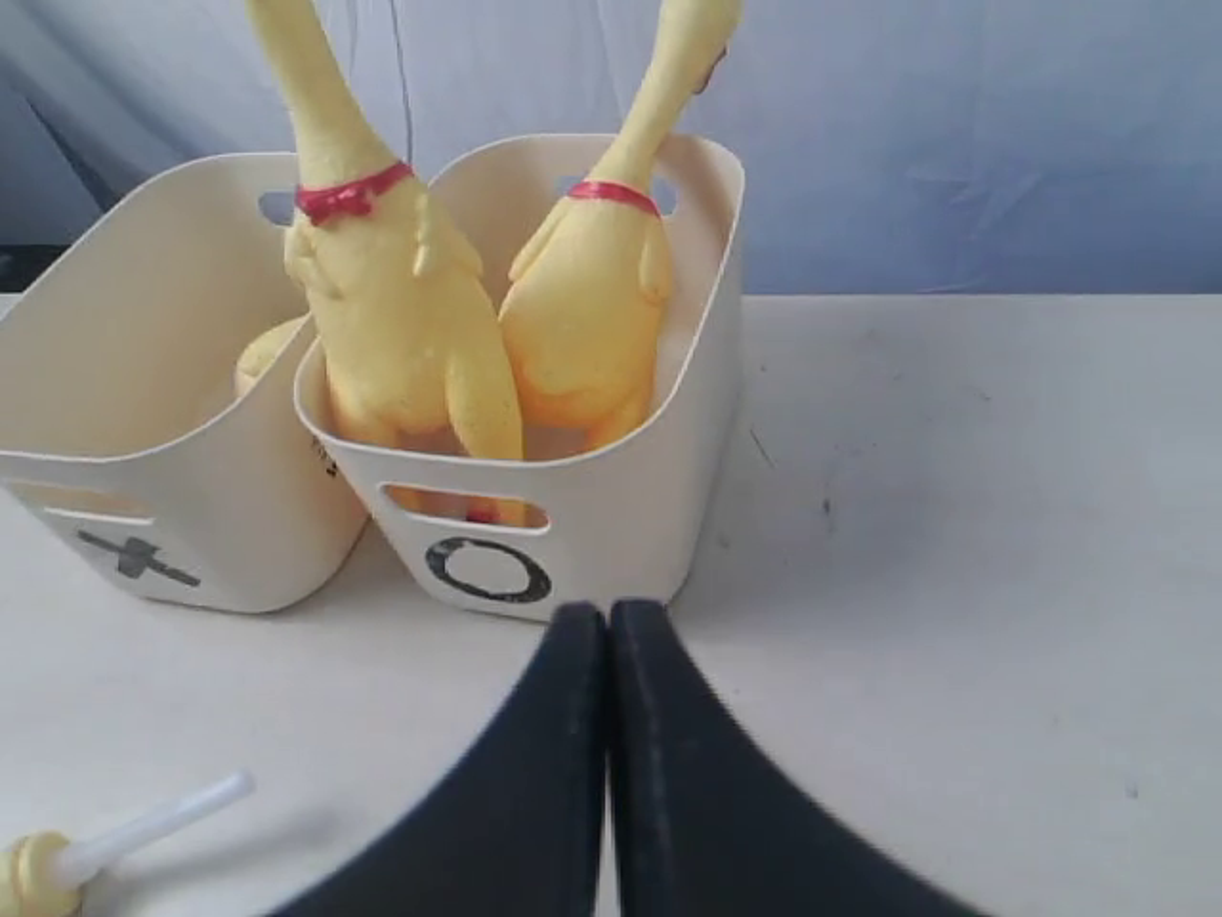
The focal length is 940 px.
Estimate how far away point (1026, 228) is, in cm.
68.1
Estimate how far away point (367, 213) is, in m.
0.381
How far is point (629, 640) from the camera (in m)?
0.103
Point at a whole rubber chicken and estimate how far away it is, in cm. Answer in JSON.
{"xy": [388, 272], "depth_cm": 39.0}
